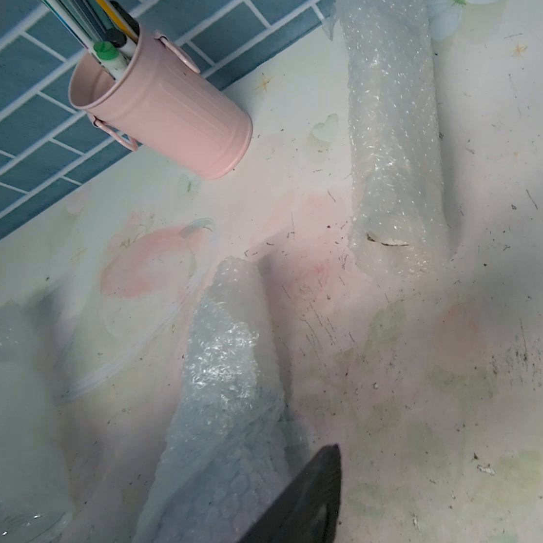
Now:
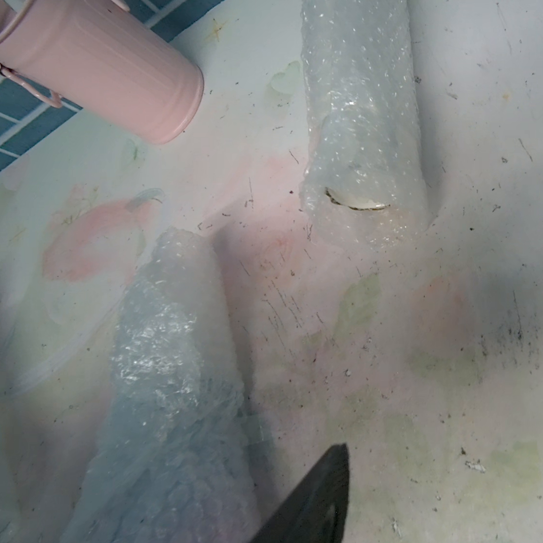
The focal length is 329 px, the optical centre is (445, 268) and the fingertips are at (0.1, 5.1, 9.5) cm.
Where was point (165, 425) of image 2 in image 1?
[226, 424]
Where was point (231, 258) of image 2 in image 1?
[273, 282]
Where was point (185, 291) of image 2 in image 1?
[241, 311]
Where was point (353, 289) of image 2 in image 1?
[381, 313]
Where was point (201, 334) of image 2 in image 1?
[258, 348]
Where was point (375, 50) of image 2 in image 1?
[410, 121]
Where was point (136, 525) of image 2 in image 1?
[205, 506]
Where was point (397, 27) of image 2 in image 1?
[427, 98]
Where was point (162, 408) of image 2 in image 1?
[224, 410]
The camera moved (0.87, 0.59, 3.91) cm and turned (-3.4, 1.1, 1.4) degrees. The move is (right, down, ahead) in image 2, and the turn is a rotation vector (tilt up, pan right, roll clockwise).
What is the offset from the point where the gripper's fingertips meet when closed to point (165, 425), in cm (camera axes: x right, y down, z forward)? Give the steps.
Match in image 1: (226, 424)
Lens distortion: small
With the camera's turn undone = (226, 424) rotated by (3.4, -1.1, -1.4) degrees = (226, 408)
Shift in x = 226 − 165 = 61 px
Pixels from centre = 226 − 445 = -219 px
Depth = (focal length × move right − pixels from centre × move ahead) / shift = (329 × 0.87 − (-219) × 3.91) / 61 = (286.23 − (-856.29)) / 61 = 1142.52 / 61 = 18.7 cm
Right of the camera ≈ -16.0 cm
Down from the camera ≈ 8.3 cm
From the fingertips = (right, down, depth) − fingertips = (-16.0, 8.3, 18.7) − (0.1, 5.1, 9.5) = (-16.1, 3.2, 9.2) cm
Between the fingers? no
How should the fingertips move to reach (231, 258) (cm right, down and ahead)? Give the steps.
Match in image 1: (273, 282)
Lens distortion: small
With the camera's turn undone = (273, 282) rotated by (3.4, -1.1, -1.4) degrees = (265, 267)
Shift in x = 265 − 231 = 34 px
Pixels from centre = 265 − 445 = -180 px
Depth = (focal length × move right − pixels from centre × move ahead) / shift = (329 × 0.87 − (-180) × 3.91) / 34 = (286.23 − (-703.8)) / 34 = 990.03 / 34 = 29.1 cm
Right of the camera ≈ -19.1 cm
Down from the camera ≈ -0.9 cm
From the fingertips = (right, down, depth) − fingertips = (-19.1, -0.9, 29.1) − (0.1, 5.1, 9.5) = (-19.2, -6.0, 19.6) cm
Between the fingers? no
